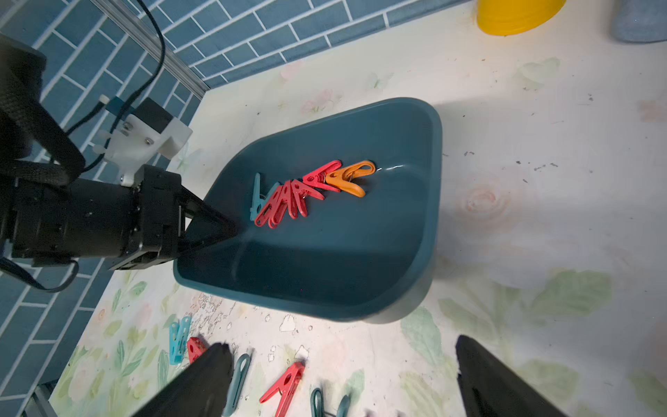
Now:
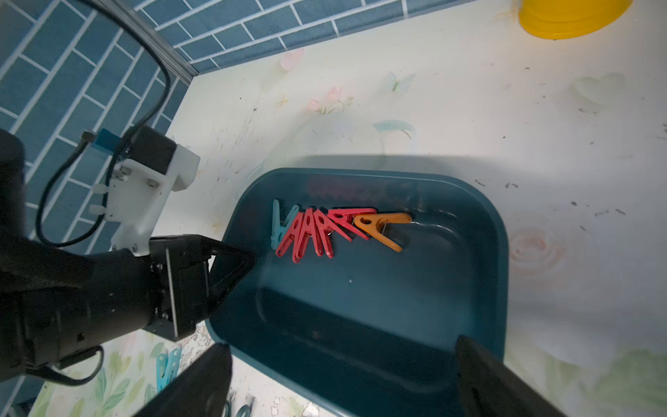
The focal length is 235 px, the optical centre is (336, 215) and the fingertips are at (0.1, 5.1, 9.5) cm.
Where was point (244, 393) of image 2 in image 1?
[245, 346]
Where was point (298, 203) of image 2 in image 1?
[279, 180]
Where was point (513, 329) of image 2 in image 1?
[468, 266]
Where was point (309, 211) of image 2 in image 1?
[287, 183]
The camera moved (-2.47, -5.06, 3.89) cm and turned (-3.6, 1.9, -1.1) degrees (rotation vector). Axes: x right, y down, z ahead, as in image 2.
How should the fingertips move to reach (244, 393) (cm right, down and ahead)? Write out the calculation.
Same point in image 1: (245, 346)
Lens distortion: small
With the camera's turn undone = (245, 346) rotated by (3.6, -1.9, 1.1) degrees = (237, 327)
Shift in y = 327 - 393 = -66 px
Pixels from centre = 327 - 215 = 112 px
Depth = (focal length · move down - pixels from centre · move ahead) / shift = (235 · (-5.06) - 112 · 3.89) / (-66) = (-1189.1 - 435.68) / (-66) = -1624.78 / (-66) = 24.6 cm
Right of the camera ≈ -9.7 cm
Down from the camera ≈ 17.4 cm
From the fingertips = (right, down, depth) - fingertips = (-9.7, 17.4, 24.6) - (0.1, 5.1, 9.5) = (-9.8, 12.3, 15.1) cm
Would the fingertips close on that exact spot? no
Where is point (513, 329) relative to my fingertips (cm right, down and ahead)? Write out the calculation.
Same point in image 1: (468, 266)
Lens distortion: small
With the camera's turn undone = (468, 266) rotated by (3.6, -1.9, 1.1) degrees = (456, 252)
Shift in y = 252 - 329 = -77 px
Pixels from centre = 252 - 215 = 37 px
Depth = (focal length · move down - pixels from centre · move ahead) / shift = (235 · (-5.06) - 37 · 3.89) / (-77) = (-1189.1 - 143.93) / (-77) = -1333.03 / (-77) = 17.3 cm
Right of the camera ≈ 13.1 cm
Down from the camera ≈ 7.8 cm
From the fingertips = (right, down, depth) - fingertips = (13.1, 7.8, 17.3) - (0.1, 5.1, 9.5) = (13.0, 2.7, 7.8) cm
Would the fingertips close on that exact spot? no
